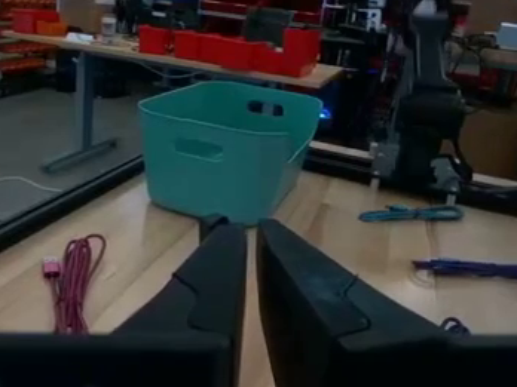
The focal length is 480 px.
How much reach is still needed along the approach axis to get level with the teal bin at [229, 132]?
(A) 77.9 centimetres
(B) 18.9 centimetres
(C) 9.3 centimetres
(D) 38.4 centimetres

D

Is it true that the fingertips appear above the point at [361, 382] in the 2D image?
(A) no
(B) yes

B

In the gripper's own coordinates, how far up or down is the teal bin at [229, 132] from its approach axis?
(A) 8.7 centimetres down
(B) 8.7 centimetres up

A

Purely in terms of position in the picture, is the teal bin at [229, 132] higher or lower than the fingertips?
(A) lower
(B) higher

B

